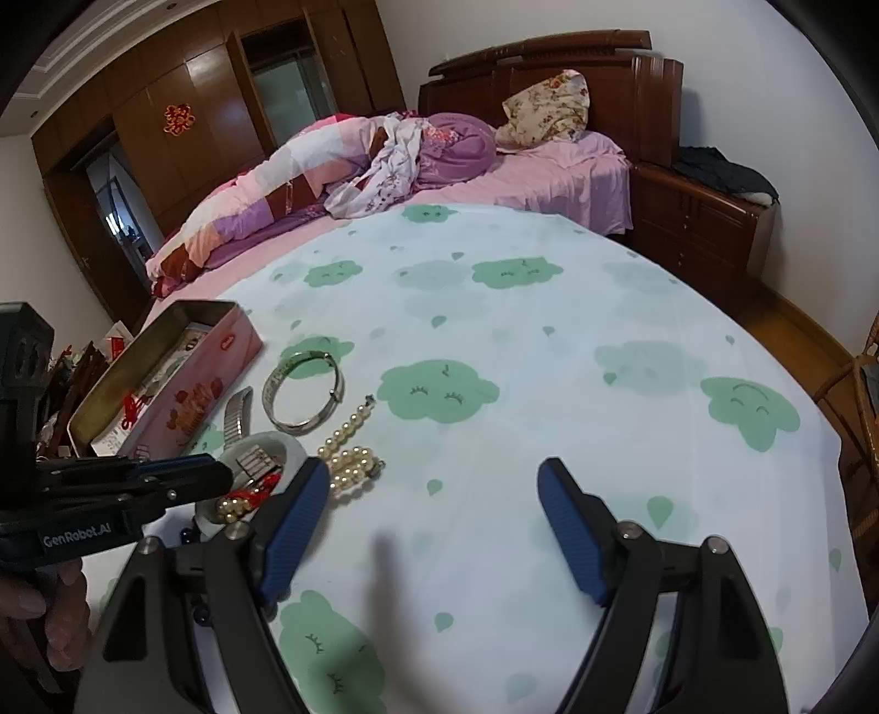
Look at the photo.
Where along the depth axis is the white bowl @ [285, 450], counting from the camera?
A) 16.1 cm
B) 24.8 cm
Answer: A
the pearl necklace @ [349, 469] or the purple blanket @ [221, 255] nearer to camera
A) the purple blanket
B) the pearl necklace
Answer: B
